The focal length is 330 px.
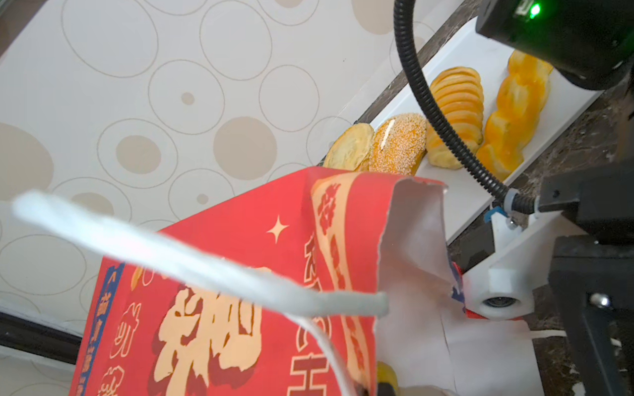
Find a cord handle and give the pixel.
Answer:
(185, 255)

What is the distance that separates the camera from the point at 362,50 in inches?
23.67

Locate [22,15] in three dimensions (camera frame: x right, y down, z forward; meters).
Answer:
(-0.349, -0.206, 0.476)

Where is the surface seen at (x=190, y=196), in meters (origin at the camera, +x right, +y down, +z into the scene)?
(-0.210, -0.001, 0.616)

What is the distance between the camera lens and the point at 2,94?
0.502 metres

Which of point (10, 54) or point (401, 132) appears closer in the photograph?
point (401, 132)

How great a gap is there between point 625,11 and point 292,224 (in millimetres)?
143

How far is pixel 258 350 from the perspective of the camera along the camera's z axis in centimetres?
13.1

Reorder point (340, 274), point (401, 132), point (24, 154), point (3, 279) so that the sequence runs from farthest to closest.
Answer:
point (3, 279) → point (24, 154) → point (401, 132) → point (340, 274)

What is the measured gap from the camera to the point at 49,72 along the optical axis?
19.89 inches

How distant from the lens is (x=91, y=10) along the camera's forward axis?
1.615 ft

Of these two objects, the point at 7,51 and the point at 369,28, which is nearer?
the point at 7,51

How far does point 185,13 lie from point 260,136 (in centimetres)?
19.2

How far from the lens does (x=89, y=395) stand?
0.655 feet

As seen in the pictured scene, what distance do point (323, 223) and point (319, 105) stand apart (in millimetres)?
523

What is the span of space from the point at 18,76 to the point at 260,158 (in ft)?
1.035

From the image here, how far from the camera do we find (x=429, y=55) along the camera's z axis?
1.775 feet

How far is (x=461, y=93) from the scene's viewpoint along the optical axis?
0.368 m
